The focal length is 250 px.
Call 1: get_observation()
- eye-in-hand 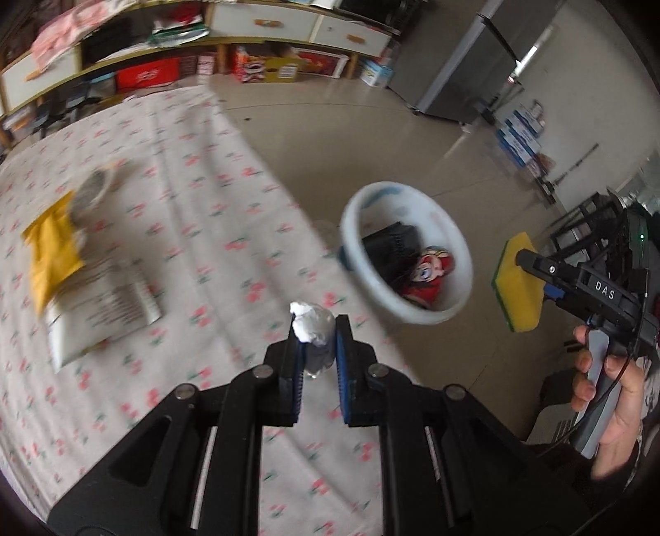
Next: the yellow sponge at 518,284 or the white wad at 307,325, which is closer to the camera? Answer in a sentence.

Checking the yellow sponge at 518,284 against the white wad at 307,325, the one with less depth is the white wad.

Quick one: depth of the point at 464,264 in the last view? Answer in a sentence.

The point at 464,264 in the last view lies at roughly 30.7 cm from the camera.

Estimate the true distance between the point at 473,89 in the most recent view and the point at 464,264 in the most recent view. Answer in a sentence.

A string stretched from the point at 473,89 in the most recent view to the point at 464,264 in the most recent view would measure 168.6 cm.

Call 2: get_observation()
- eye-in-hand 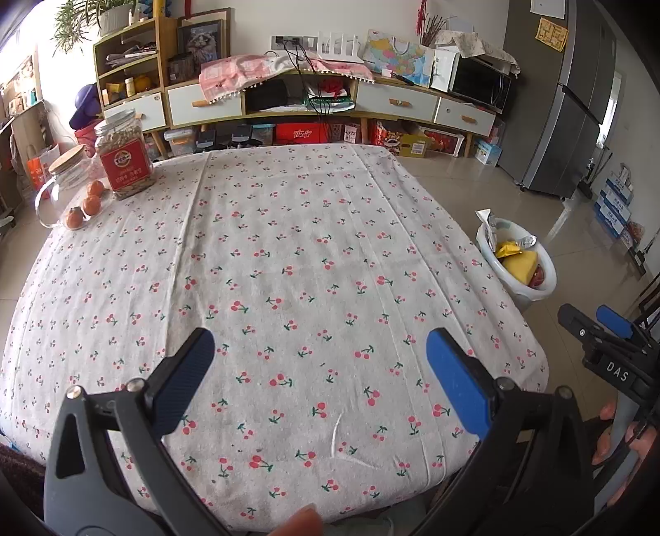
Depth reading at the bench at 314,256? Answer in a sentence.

The camera sees the bench at 314,256 at a depth of 29.9 cm.

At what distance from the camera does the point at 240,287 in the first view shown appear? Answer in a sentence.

The camera depth at the point at 240,287 in the first view shown is 18.4 cm.

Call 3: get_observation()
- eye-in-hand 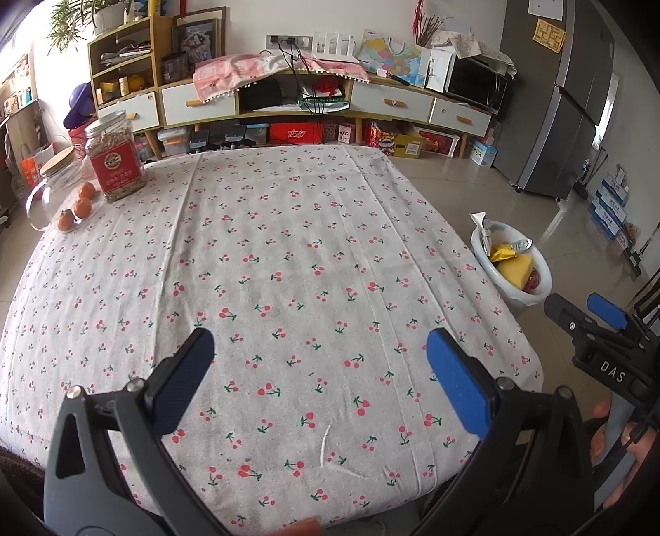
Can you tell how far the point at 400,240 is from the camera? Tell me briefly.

The point at 400,240 is at a depth of 32.8 cm.

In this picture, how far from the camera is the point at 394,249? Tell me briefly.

The depth of the point at 394,249 is 31.5 cm.

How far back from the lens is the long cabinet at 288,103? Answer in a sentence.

Along the camera's viewing axis, the long cabinet at 288,103 is 111.1 cm out.

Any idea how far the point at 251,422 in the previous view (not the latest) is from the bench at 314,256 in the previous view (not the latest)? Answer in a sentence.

distance from the point at 251,422 in the previous view (not the latest) to the bench at 314,256 in the previous view (not the latest) is roughly 19.4 cm

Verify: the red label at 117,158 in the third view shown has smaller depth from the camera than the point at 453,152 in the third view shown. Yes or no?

Yes

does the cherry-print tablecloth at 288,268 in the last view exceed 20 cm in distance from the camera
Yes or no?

Yes

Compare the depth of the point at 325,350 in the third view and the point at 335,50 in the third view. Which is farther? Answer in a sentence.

Of the point at 325,350 in the third view and the point at 335,50 in the third view, the more remote from the camera is the point at 335,50 in the third view.

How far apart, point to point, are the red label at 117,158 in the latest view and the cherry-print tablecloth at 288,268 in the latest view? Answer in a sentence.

The estimated distance from the cherry-print tablecloth at 288,268 in the latest view to the red label at 117,158 in the latest view is 35.5 cm.

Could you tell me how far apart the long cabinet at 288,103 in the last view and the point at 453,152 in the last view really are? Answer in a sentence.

From the long cabinet at 288,103 in the last view to the point at 453,152 in the last view it is 109.0 cm.

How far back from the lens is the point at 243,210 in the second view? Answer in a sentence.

Measured from the camera, the point at 243,210 in the second view is 35.0 cm away.

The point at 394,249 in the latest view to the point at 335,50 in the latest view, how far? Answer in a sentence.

The Euclidean distance from the point at 394,249 in the latest view to the point at 335,50 in the latest view measures 132.3 cm.

